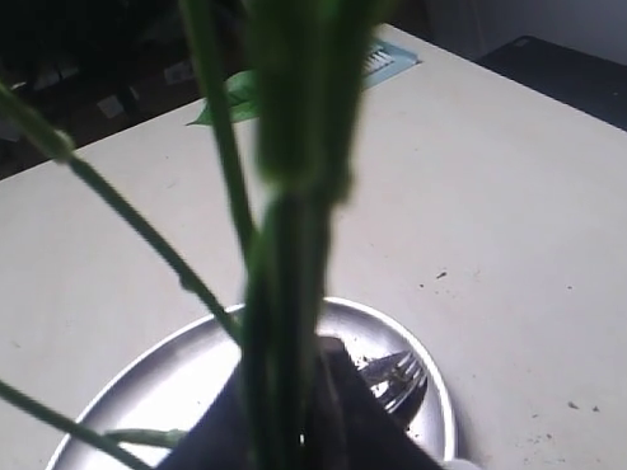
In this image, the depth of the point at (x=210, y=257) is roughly 41 cm.
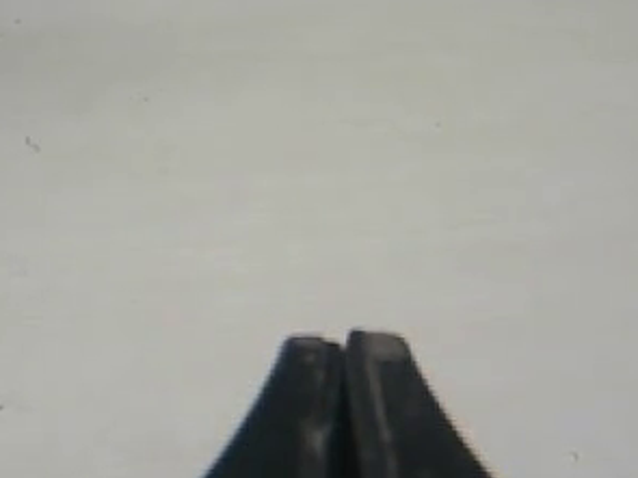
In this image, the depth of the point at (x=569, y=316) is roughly 38 cm.
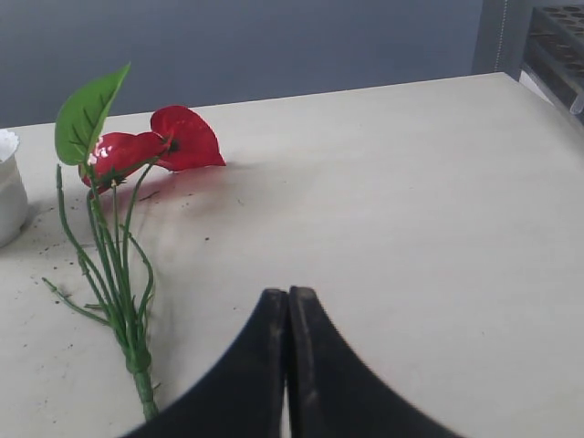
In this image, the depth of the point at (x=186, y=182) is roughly 54 cm.
